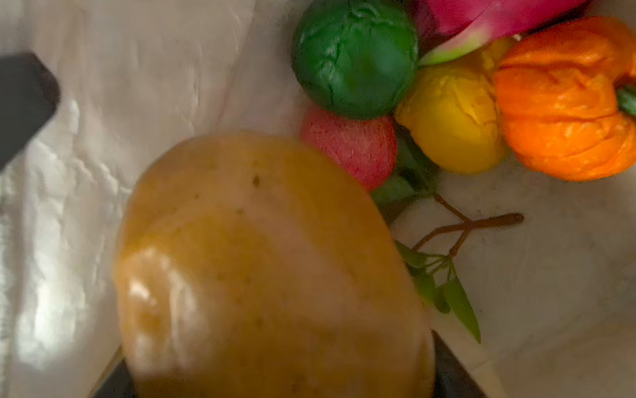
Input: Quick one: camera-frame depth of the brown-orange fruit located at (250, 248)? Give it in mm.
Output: 75 mm.
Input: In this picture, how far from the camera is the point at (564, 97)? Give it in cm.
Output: 18.5 cm.
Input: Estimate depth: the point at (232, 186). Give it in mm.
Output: 77 mm.
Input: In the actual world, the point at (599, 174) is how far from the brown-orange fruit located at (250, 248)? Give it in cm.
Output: 18.9 cm.
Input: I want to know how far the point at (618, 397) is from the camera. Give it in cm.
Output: 19.6 cm.
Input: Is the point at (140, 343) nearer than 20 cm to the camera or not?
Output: Yes.
